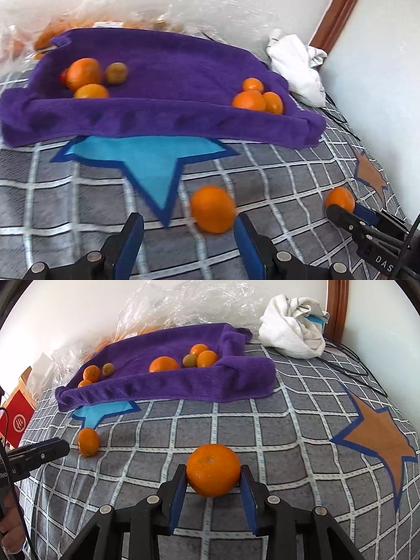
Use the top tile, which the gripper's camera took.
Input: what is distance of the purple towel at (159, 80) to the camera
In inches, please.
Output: The camera is 9.4 inches from the purple towel at (159, 80).
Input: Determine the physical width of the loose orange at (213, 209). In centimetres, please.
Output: Around 3.1 centimetres, I'd say.
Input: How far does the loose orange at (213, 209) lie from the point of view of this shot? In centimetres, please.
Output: Its depth is about 13.4 centimetres.
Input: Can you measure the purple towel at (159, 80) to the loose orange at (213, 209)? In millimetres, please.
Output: Just about 183 millimetres.
